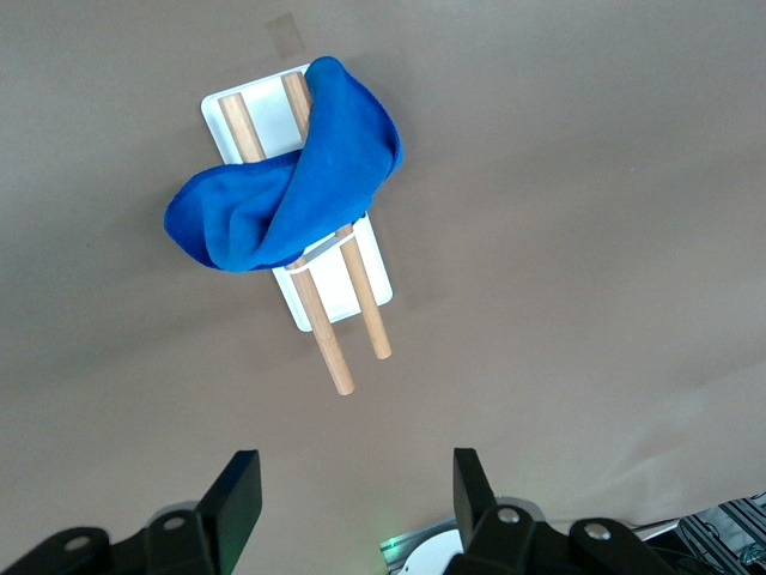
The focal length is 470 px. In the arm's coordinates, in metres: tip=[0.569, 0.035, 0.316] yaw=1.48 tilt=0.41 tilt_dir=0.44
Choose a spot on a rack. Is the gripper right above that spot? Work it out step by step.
Rack: pixel (358, 270)
Spot straight below the gripper: (313, 269)
Gap right in the image ~ 0.038 m
Gap up in the image ~ -0.016 m
Image right, in the arm's axes = (cos(yaw), sin(yaw)) = (cos(1.48), sin(1.48)) = (0.091, 0.996)
Image up, in the arm's axes = (-sin(yaw), cos(yaw)) = (-0.996, 0.091)
Move = gap right * image right + gap up * image up = 0.038 * (0.091, 0.996) + (-0.016) * (-0.996, 0.091) = (0.019, 0.036) m
New position = tip + move = (0.569, 0.035) + (0.019, 0.036) = (0.588, 0.071) m
Length of the move = sqrt(0.019**2 + 0.036**2) = 0.041 m
Lined up (within 0.02 m)? 0.041 >= 0.02, so no
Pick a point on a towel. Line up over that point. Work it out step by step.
Towel: pixel (286, 198)
Spot straight below the gripper: (313, 269)
Gap right in the image ~ -0.013 m
Gap up in the image ~ 0.061 m
Image right, in the arm's axes = (cos(yaw), sin(yaw)) = (cos(1.48), sin(1.48)) = (0.091, 0.996)
Image up, in the arm's axes = (-sin(yaw), cos(yaw)) = (-0.996, 0.091)
Move = gap right * image right + gap up * image up = -0.013 * (0.091, 0.996) + 0.061 * (-0.996, 0.091) = (-0.062, -0.007) m
New position = tip + move = (0.569, 0.035) + (-0.062, -0.007) = (0.507, 0.028) m
Length of the move = sqrt((-0.062)**2 + (-0.007)**2) = 0.062 m
Lined up already (within 0.02 m)? 0.062 >= 0.02, so no
